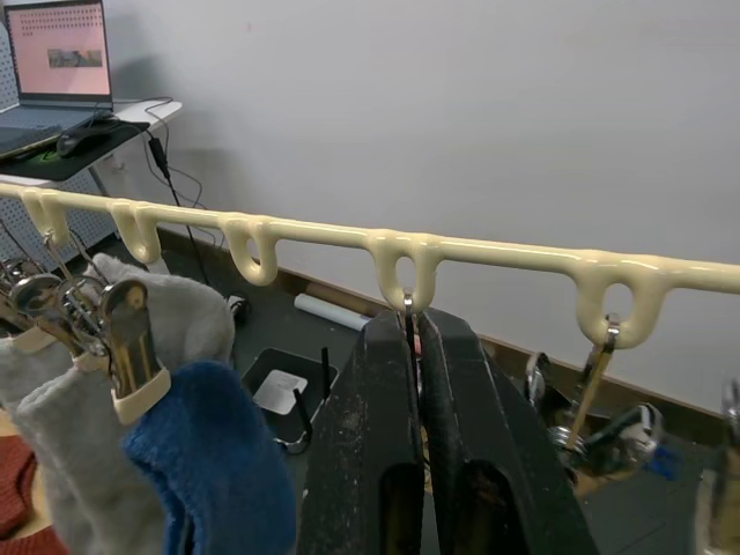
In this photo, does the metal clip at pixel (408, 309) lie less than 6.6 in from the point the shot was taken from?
yes
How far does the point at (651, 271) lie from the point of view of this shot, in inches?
3.4
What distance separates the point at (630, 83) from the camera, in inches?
25.4
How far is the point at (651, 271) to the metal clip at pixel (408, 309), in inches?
2.0
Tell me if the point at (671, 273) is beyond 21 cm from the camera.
no
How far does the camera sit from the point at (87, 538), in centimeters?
19.3
